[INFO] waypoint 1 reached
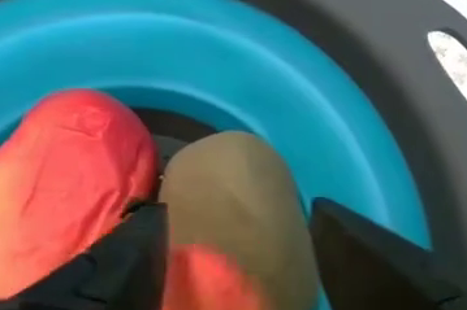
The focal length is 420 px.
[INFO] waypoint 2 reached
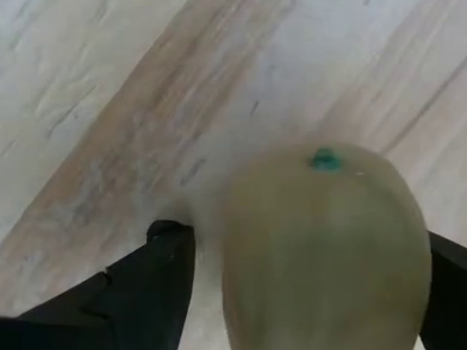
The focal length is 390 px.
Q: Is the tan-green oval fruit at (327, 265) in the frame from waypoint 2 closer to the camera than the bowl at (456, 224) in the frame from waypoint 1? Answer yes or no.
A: Yes.
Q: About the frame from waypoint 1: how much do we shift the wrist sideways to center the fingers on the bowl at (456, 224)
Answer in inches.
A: right: 2.0
